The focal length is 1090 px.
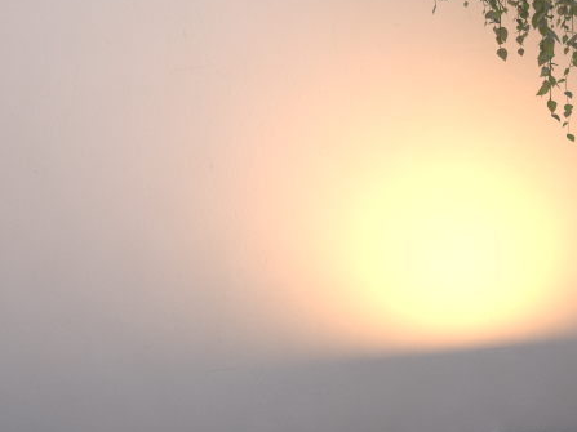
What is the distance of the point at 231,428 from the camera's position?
3.39m

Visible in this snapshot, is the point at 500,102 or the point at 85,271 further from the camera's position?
the point at 85,271

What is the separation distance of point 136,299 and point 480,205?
1025 mm

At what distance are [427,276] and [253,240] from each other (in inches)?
20.0

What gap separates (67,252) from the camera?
11.2 feet

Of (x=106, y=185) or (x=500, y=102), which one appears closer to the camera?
(x=500, y=102)

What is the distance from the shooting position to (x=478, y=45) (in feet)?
9.98

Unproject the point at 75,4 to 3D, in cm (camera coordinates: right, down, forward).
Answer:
(-56, -58, 329)

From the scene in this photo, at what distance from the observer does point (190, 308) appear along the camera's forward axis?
11.0 ft

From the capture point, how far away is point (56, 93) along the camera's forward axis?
11.0ft

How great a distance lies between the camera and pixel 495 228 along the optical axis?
3110 mm

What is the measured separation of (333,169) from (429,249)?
356 mm

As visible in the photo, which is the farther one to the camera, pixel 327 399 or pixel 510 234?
pixel 327 399

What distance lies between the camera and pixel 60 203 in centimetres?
339

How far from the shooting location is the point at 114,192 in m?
3.35

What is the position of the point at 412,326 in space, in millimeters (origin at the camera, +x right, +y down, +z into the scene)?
(361, 325, 3211)

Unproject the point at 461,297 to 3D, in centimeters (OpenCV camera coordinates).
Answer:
(50, 24, 316)

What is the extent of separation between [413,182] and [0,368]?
4.29ft

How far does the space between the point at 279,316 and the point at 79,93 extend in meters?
0.83

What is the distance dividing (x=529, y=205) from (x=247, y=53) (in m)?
0.90

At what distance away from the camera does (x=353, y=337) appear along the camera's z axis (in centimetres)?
326
